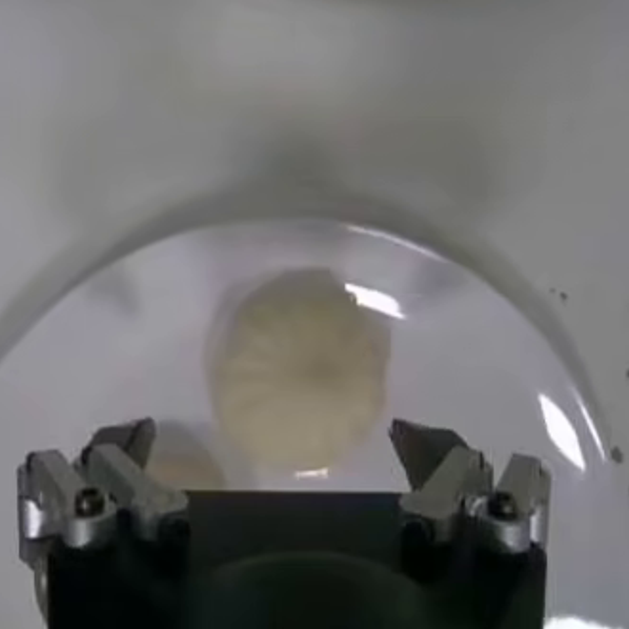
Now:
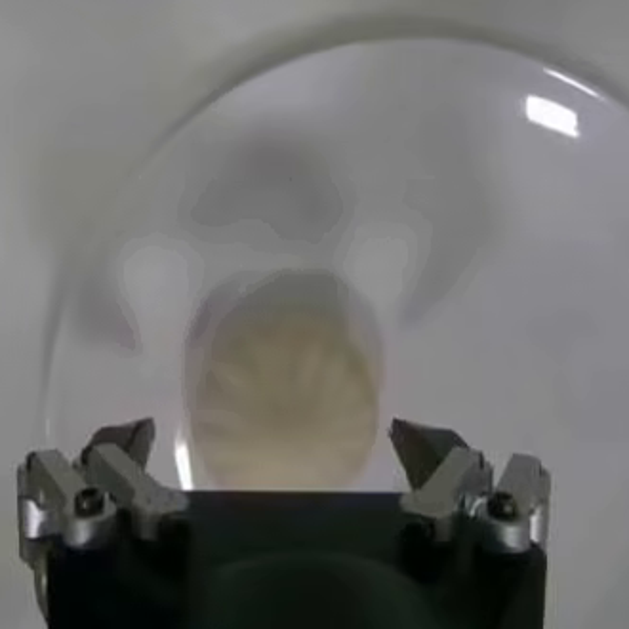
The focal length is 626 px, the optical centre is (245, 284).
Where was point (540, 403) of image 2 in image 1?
hidden
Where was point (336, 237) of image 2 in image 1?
[218, 391]
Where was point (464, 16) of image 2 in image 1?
[353, 184]
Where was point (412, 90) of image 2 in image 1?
[291, 263]
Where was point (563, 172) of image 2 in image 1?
[438, 338]
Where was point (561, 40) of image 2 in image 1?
[445, 211]
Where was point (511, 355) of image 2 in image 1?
hidden
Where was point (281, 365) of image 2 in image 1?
hidden
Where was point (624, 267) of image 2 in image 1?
[492, 432]
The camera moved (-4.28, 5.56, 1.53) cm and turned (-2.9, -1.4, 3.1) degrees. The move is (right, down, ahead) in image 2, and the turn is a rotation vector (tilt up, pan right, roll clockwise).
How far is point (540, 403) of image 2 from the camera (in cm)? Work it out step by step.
Same point in image 1: hidden, so can't triangulate
Depth by eye: about 28.2 cm
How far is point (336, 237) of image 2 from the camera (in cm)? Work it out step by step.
Same point in image 1: (218, 391)
Lens distortion: small
Without the rotation = (218, 391) rotated by (2.9, 1.4, -3.1) degrees = (238, 359)
Disparity in y = 359 - 237 = 122 px
Pixels from centre = 359 - 284 = 75 px
Depth = (focal length * move down - pixels from centre * move ahead) / disparity = (626 * 5.56 - 75 * 1.53) / 122 = (3480.56 - 114.75) / 122 = 3365.81 / 122 = 27.6 cm
